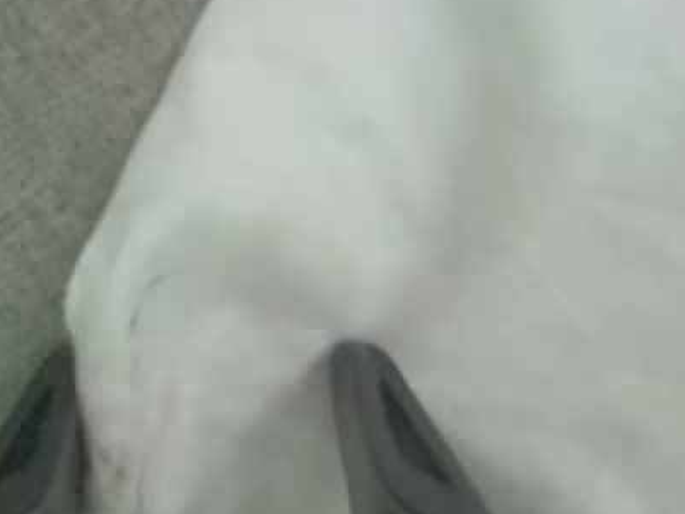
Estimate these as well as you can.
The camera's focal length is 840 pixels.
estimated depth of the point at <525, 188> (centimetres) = 9.7
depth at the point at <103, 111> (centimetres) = 8.4
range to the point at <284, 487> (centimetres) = 9.7
